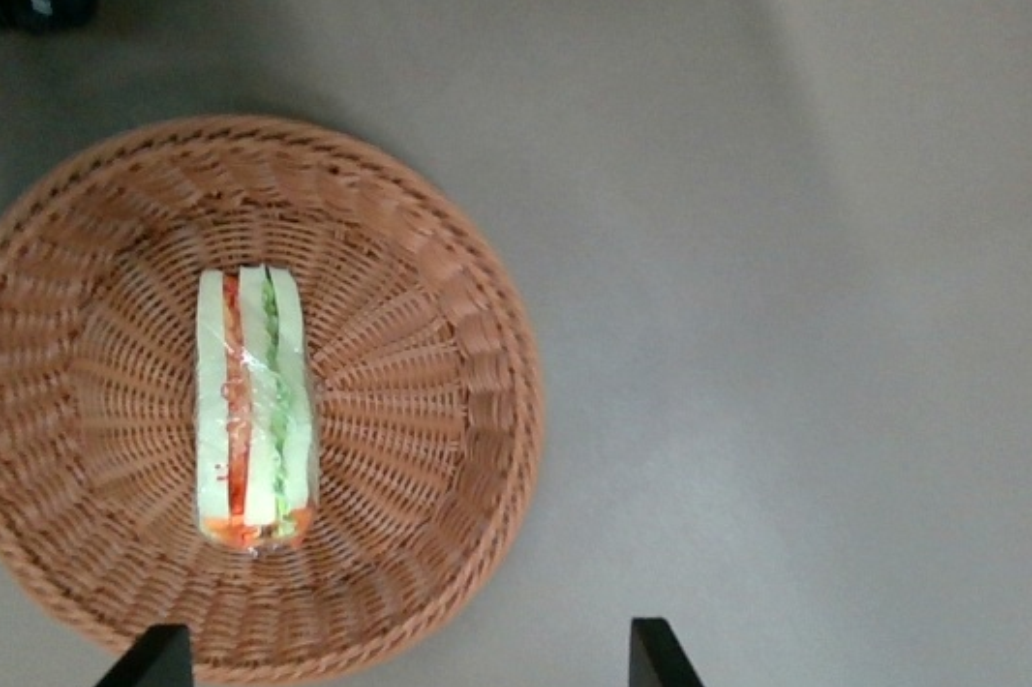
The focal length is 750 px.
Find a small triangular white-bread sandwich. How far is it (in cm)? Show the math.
Location: (252, 405)
Endpoints: (257, 266), (257, 552)
Size in pixels = 552 - 266 = 286 px
True size ≈ 14.3 cm
Distance = focal length × true size / size in pixels = 750 × 14.3 / 286 = 37.5 cm
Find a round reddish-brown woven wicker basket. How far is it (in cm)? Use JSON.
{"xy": [450, 488], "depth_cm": 42.1}
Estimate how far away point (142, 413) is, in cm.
39.4
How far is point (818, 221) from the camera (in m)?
0.43
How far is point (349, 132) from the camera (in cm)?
40.3
